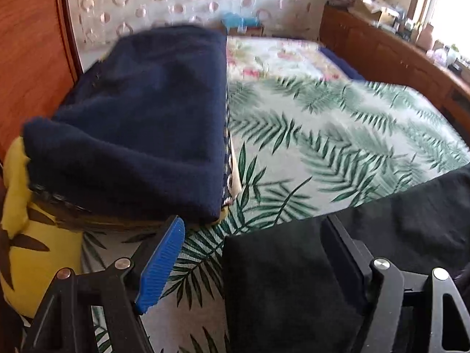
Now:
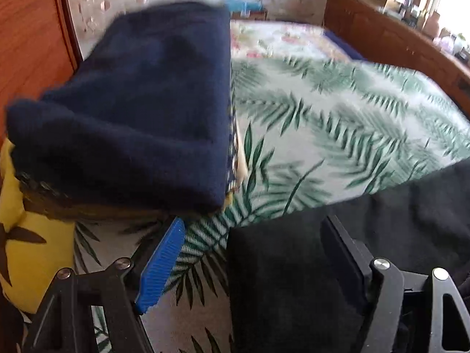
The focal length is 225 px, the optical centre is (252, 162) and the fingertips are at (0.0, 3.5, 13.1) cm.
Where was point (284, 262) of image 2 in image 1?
[276, 267]
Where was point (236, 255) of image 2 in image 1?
[231, 262]
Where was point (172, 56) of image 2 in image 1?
[173, 82]
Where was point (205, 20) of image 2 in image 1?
[204, 43]
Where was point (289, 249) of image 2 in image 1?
[281, 256]
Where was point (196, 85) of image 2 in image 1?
[195, 110]
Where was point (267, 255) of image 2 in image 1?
[259, 261]
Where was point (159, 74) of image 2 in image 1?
[160, 99]
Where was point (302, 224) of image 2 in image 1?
[291, 233]
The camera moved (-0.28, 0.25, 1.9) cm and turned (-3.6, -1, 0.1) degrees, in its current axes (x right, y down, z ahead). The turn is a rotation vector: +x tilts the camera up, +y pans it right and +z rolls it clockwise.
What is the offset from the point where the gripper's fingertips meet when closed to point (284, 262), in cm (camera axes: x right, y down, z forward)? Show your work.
Same point in image 1: (276, 267)
Lens distortion: too large to triangulate
Estimated depth: about 13.4 cm
Right of the camera: about 2.1 cm
Down from the camera: about 6.4 cm
From the fingertips = (right, down, depth) - fingertips = (2.1, 6.4, 13.4) - (0.0, 3.5, 13.1) = (2.1, 2.9, 0.3) cm
Between the fingers? no
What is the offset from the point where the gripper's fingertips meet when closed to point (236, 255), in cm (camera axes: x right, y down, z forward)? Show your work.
Same point in image 1: (231, 262)
Lens distortion: too large to triangulate
Estimated depth: about 14.0 cm
Right of the camera: about -1.0 cm
Down from the camera: about 6.1 cm
From the fingertips = (right, down, depth) - fingertips = (-1.0, 6.1, 14.0) - (0.0, 3.5, 13.1) = (-1.0, 2.6, 0.9) cm
Between the fingers? no
